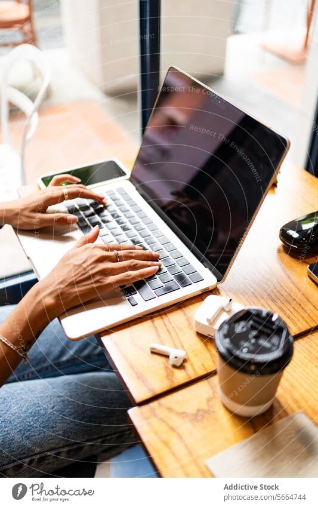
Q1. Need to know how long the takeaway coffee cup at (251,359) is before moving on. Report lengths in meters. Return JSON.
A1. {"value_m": 0.101}

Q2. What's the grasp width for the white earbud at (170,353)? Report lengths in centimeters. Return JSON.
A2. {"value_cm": 1.8}

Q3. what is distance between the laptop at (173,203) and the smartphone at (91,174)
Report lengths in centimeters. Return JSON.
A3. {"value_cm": 16.7}

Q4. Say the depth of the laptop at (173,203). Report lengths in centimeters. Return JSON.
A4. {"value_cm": 87.1}

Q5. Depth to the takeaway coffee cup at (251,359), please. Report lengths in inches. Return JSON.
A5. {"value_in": 24.4}

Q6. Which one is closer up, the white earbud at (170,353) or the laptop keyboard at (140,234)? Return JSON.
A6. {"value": "white earbud"}

